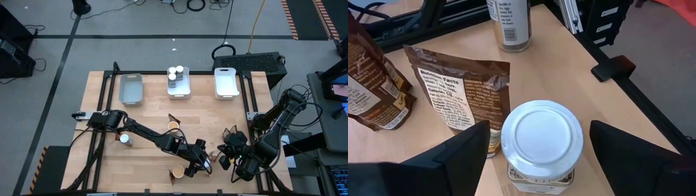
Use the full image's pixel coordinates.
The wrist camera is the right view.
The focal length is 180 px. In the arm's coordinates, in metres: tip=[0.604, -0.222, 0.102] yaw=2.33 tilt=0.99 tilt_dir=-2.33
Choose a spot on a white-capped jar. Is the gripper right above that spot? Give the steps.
White-capped jar: pixel (542, 138)
Going straight down, the gripper lands at: (539, 130)
Offset right in the image: about 0.000 m
Offset up in the image: about -0.011 m
Image right, in the arm's axes = (cos(yaw), sin(yaw)) = (cos(2.33), sin(2.33)) = (-0.688, 0.725)
Image up, in the arm's axes = (-sin(yaw), cos(yaw)) = (-0.725, -0.688)
Move = offset right * image right + offset up * image up = 0.000 * (-0.688, 0.725) + (-0.011) * (-0.725, -0.688) = (0.008, 0.008) m
Goal = tip + move = (0.604, -0.222) + (0.008, 0.008) = (0.612, -0.214) m
Length of the move = sqrt(0.008^2 + 0.008^2) = 0.011 m
Lined up (within 0.02 m)? 0.011 < 0.02, so yes
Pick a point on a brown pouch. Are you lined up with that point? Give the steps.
Brown pouch: pixel (465, 98)
Going straight down, the gripper lands at: (539, 130)
Offset right in the image: about -0.055 m
Offset up in the image: about 0.030 m
Image right, in the arm's axes = (cos(yaw), sin(yaw)) = (cos(2.33), sin(2.33)) = (-0.688, 0.725)
Image up, in the arm's axes = (-sin(yaw), cos(yaw)) = (-0.725, -0.688)
Move = offset right * image right + offset up * image up = -0.055 * (-0.688, 0.725) + 0.030 * (-0.725, -0.688) = (0.016, -0.061) m
Goal = tip + move = (0.604, -0.222) + (0.016, -0.061) = (0.620, -0.283) m
Length of the move = sqrt(0.016^2 + (-0.061)^2) = 0.063 m
Lined up (within 0.02 m)? 0.063 >= 0.02, so no
